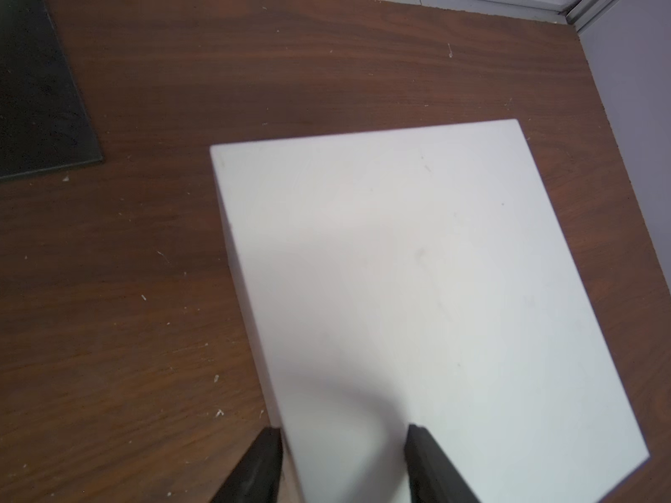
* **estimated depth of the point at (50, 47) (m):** 0.221
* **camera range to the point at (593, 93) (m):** 0.490
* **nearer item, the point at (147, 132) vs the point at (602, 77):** point at (147, 132)
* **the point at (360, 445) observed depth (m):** 0.083
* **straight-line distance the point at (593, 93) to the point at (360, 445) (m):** 0.668
